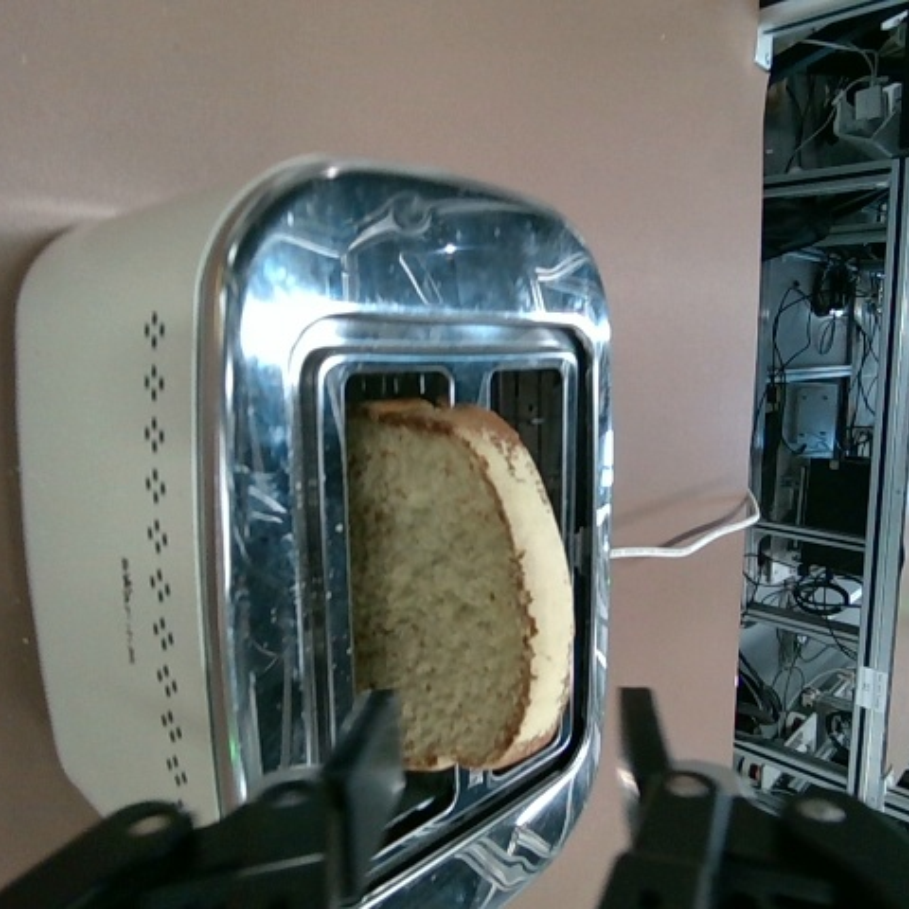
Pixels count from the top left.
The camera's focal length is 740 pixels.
From the end effector fingertips to the toaster at (127, 512) it is 4.8 inches.
With the gripper as reference, the bread at (449, 588) sits to the left.
The up/down offset of the bread at (449, 588) from the tool axis, in the gripper frame, is 0.9 inches up.
